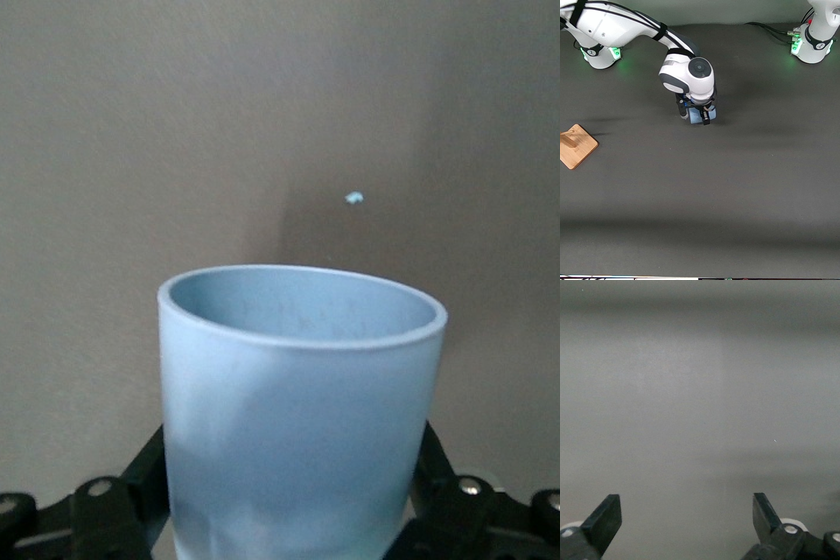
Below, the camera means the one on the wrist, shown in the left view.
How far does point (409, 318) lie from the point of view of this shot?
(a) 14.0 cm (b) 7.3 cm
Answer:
a
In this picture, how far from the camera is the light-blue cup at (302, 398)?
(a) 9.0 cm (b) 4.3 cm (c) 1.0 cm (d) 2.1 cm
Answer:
a
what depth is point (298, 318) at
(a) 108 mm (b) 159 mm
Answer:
b
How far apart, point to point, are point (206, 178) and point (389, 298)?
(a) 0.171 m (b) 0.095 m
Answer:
b
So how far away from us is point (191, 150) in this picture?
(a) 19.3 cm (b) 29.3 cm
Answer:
a
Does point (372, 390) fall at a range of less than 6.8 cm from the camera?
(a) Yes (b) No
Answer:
b
